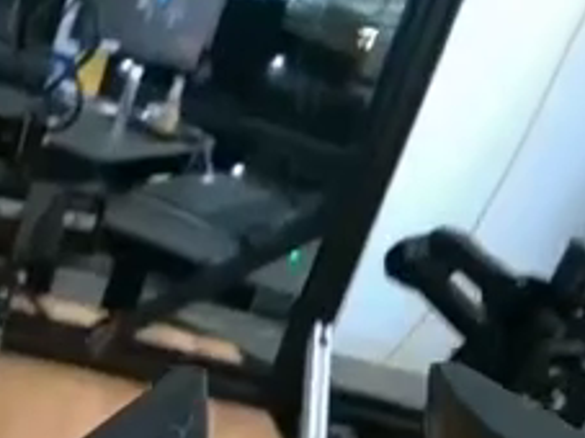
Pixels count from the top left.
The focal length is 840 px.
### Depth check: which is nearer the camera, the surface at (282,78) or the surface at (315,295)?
The surface at (315,295).

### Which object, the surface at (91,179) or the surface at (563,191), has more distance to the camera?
The surface at (563,191).

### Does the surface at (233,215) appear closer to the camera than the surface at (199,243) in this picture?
No.

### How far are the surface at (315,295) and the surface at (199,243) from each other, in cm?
About 30 centimeters.

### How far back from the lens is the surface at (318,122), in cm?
About 290 centimeters.

